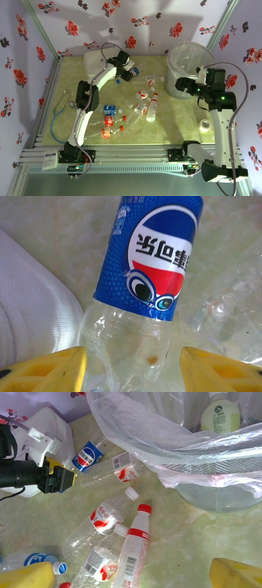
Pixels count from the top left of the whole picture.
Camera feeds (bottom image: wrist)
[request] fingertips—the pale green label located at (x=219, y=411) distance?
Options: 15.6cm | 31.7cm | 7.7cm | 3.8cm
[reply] 31.7cm
